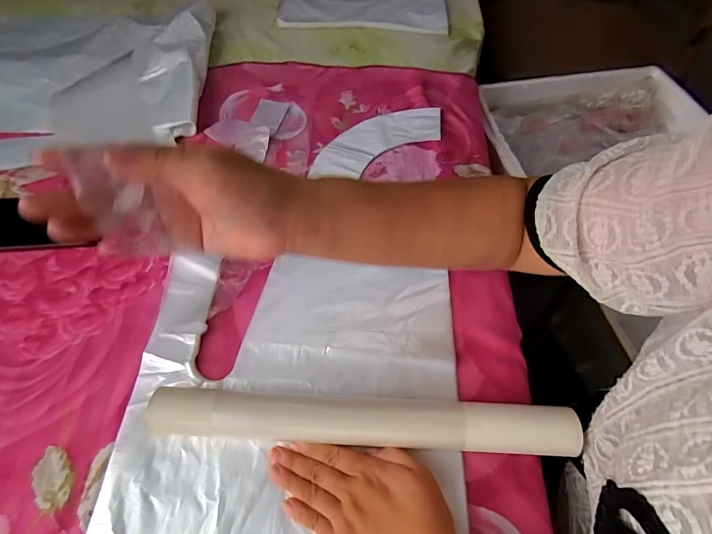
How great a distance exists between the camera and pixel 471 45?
66.8cm

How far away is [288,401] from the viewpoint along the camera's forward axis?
33.6 cm

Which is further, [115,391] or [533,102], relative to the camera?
[533,102]

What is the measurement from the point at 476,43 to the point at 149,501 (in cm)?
77.6

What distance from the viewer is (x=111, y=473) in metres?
0.333

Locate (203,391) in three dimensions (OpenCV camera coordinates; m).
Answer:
(-0.134, 0.109, 0.341)

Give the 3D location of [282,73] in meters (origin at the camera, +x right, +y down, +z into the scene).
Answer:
(-0.115, -0.301, 0.603)

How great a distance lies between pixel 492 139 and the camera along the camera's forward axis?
598 millimetres

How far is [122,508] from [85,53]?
0.648 meters

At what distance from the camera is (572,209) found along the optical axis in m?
0.259

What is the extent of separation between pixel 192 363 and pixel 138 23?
57.5 cm

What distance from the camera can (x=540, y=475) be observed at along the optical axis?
336mm

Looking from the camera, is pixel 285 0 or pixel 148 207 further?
pixel 285 0

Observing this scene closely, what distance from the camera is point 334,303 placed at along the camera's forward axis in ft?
1.356

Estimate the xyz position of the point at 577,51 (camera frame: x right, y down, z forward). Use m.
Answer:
(0.668, -0.648, 1.167)

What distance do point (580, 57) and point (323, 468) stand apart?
1.381 m

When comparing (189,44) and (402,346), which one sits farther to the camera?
(189,44)

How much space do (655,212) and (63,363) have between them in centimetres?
50.3

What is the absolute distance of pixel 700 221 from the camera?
0.204 metres

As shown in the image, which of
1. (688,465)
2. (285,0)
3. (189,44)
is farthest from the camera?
(285,0)

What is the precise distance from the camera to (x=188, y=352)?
1.245ft

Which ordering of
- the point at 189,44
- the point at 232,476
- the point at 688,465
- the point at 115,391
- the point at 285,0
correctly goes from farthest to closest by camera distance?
the point at 285,0 > the point at 189,44 > the point at 115,391 > the point at 232,476 > the point at 688,465

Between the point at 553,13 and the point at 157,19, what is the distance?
1.016 meters
